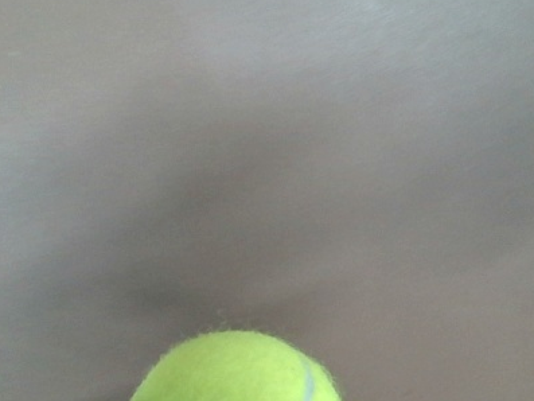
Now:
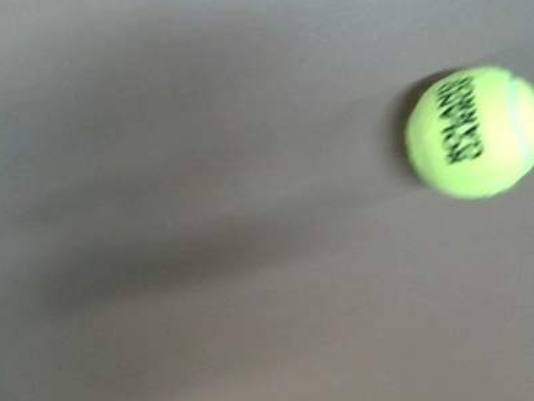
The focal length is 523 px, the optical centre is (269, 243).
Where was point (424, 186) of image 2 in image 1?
out of view
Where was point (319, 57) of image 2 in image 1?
out of view
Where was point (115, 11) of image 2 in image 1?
out of view
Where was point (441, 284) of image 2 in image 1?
out of view
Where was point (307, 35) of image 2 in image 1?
out of view
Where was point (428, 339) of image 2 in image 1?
out of view
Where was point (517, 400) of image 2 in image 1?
out of view
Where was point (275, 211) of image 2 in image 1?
out of view
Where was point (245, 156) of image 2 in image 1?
out of view
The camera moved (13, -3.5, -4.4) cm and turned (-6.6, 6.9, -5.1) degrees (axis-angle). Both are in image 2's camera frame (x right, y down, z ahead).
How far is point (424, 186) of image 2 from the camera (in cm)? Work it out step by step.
Match in image 1: out of view, so can't triangulate
Depth by eye ~ 32.5 cm
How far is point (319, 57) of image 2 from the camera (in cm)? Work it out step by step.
Match in image 1: out of view, so can't triangulate
Depth by eye ~ 28.9 cm
